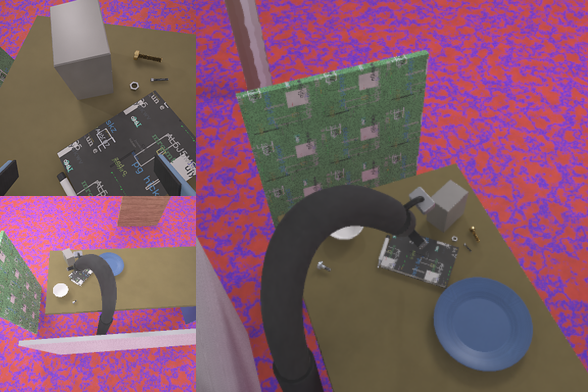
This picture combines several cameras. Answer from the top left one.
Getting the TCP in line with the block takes 7 mm left and 98 mm up.
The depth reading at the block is 151 mm.
